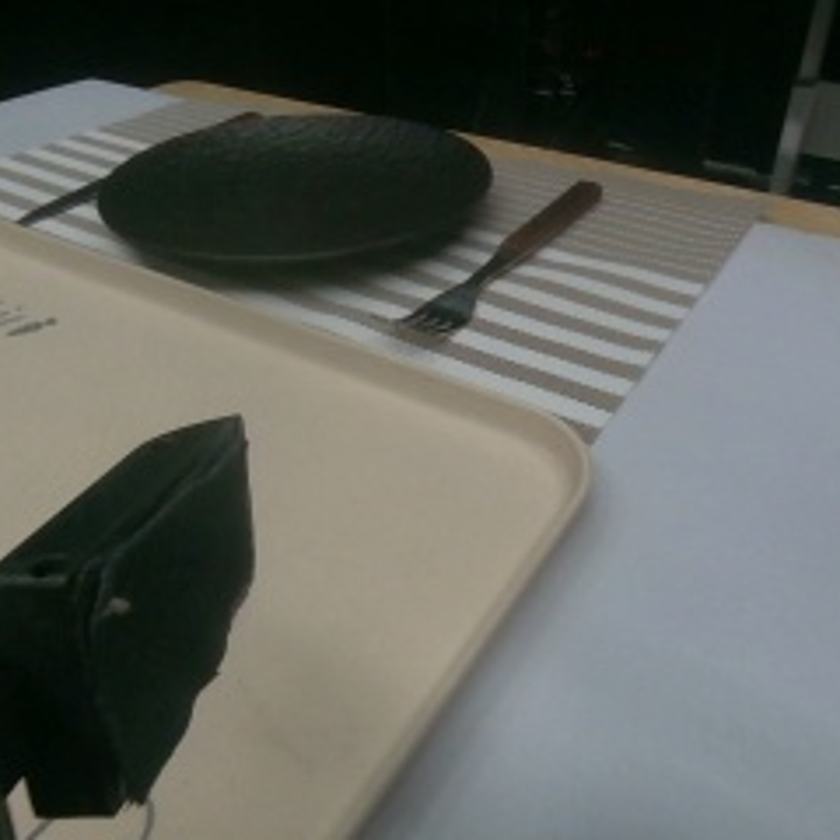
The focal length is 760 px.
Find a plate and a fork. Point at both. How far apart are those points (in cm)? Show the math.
Plate: pixel (316, 183), depth ≈ 44.1 cm
Fork: pixel (442, 313), depth ≈ 33.9 cm
Offset in the image plane ≈ 11.9 cm
Depth offset = 44.1 - 33.9 = 10.2 cm
Distance = √(offset in the image plane² + depth offset²) = √(11.9² + 10.2²) = 15.7 cm
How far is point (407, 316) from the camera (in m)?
0.338
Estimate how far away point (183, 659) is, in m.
0.076
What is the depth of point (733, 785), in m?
0.179
